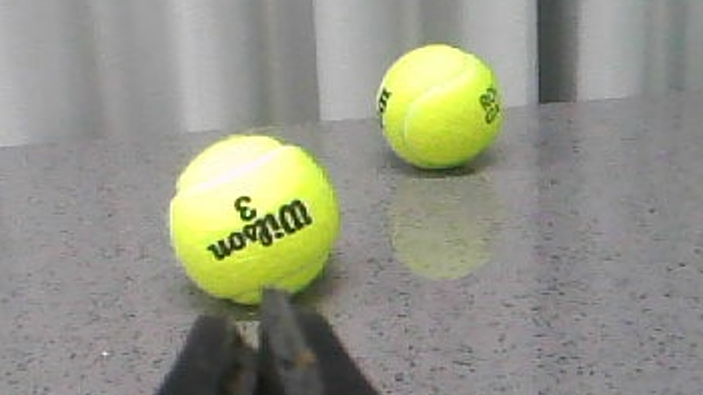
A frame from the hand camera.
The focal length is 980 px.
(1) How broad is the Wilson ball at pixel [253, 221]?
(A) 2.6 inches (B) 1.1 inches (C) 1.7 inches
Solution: (A) 2.6 inches
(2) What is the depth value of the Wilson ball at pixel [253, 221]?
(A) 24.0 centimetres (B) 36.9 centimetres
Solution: (B) 36.9 centimetres
